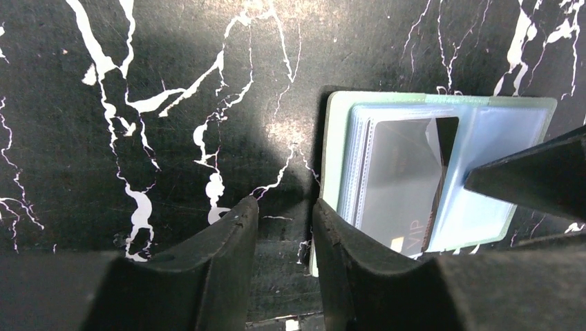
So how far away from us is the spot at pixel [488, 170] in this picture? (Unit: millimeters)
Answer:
169 mm
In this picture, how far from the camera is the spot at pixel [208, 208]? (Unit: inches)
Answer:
5.7 in
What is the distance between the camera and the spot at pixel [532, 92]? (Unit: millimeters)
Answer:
183 mm
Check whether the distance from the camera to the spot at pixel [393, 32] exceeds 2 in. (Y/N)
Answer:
Y
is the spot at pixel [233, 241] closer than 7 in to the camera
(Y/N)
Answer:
Y
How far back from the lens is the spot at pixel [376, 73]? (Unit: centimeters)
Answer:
14.5 cm
